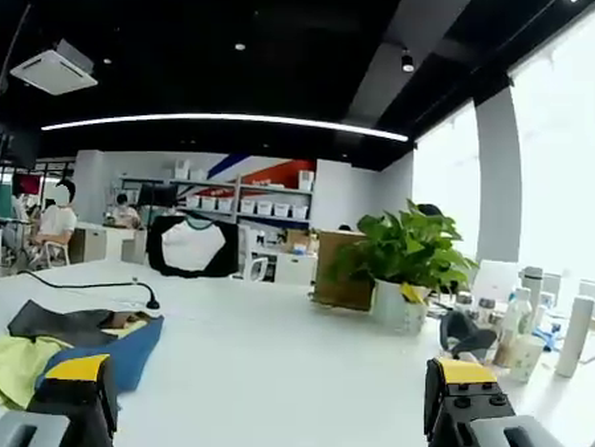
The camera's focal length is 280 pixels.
Camera distance of the surface at (x=390, y=174) in feet? 17.0 feet.
I want to know how far the surface at (x=45, y=227) is from the camera. In feet, please. 6.0 feet.
Which one is more in the foreground, the surface at (x=102, y=231) or the surface at (x=109, y=299)? The surface at (x=109, y=299).
What is the distance between the surface at (x=102, y=231) and the surface at (x=109, y=299), measured point to point in feet? 10.2 feet.
From the viewpoint of this shot, is the surface at (x=102, y=195) under 38 feet away? Yes.
Find the distance between the surface at (x=45, y=227) and the surface at (x=350, y=25). In feet, please. 11.4 feet.
Which of the surface at (x=350, y=25) or the surface at (x=290, y=211) is the shorter distance from the camera? The surface at (x=350, y=25).
